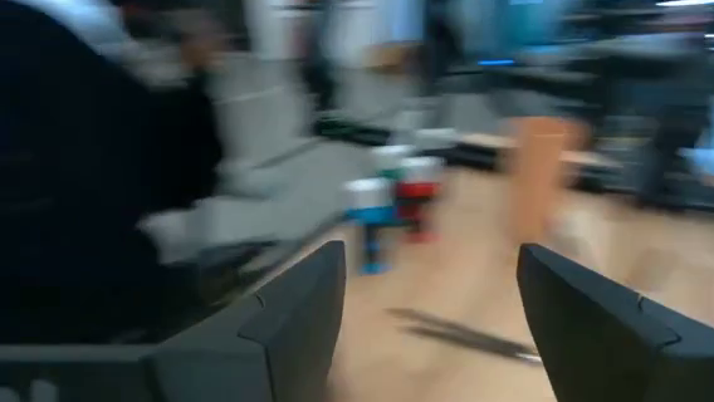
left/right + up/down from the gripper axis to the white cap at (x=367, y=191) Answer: left 1.6in, then down 2.5in
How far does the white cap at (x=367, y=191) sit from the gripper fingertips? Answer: 11.5in
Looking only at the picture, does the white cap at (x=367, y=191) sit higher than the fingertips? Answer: yes
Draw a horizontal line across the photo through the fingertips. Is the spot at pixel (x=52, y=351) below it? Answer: yes
